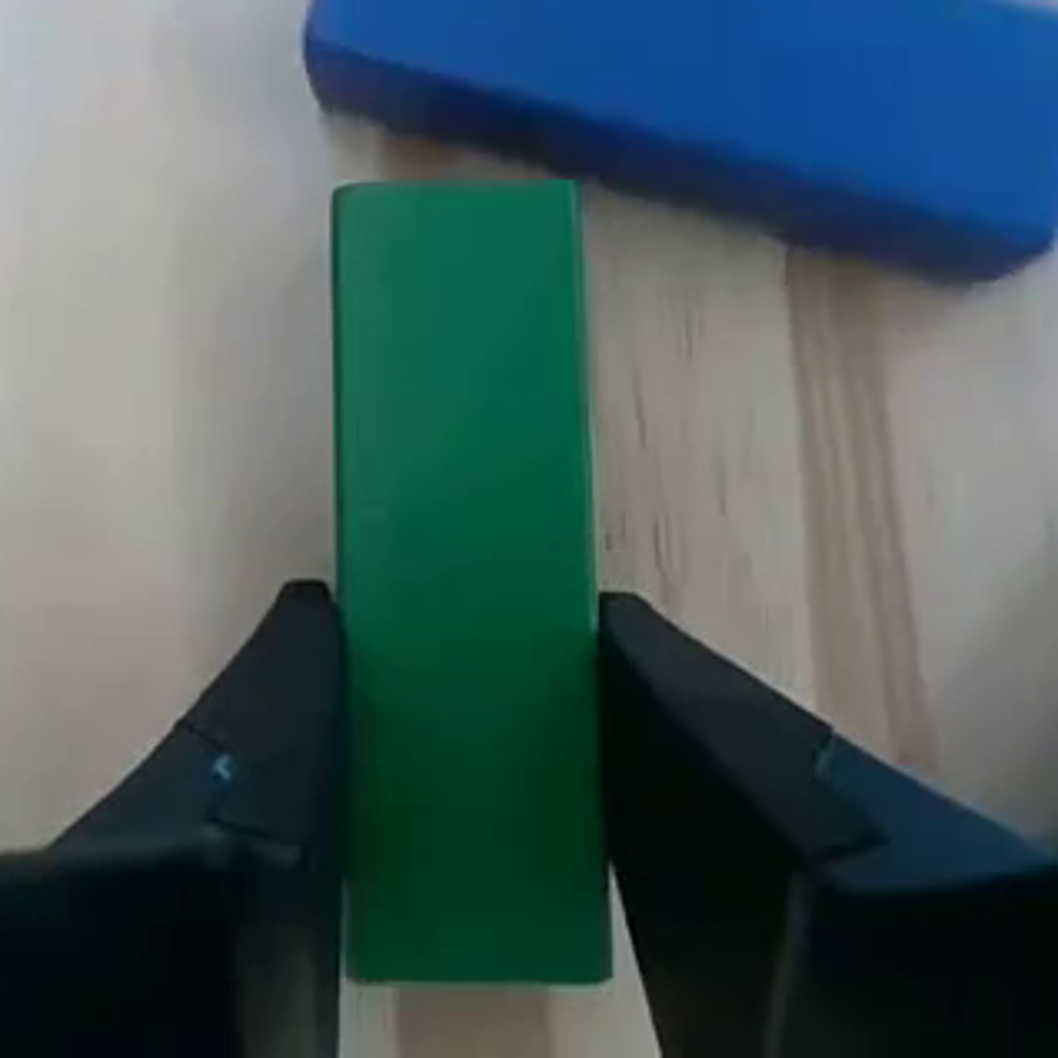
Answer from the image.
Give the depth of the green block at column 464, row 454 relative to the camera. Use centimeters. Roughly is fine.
Maybe 9 cm.
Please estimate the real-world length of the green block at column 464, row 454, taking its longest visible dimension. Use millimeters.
64 mm end to end.
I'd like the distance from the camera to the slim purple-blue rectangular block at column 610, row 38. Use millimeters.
Roughly 99 mm.
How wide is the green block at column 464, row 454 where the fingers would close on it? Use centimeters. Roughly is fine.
2 cm wide.
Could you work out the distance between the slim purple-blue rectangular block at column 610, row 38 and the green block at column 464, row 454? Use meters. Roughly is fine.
Roughly 0.04 m.
